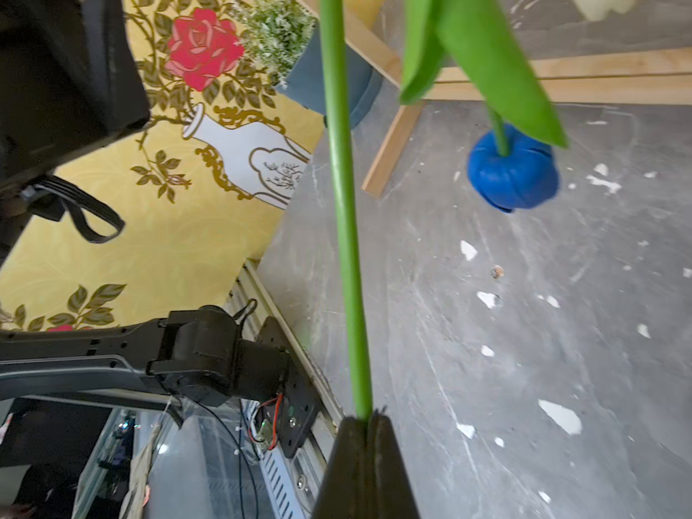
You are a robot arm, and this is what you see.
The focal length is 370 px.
| the stem at (348, 252) offset left or right | 0.3 centimeters left |
| camera depth of the stem at (348, 252) | 8.5 centimeters |
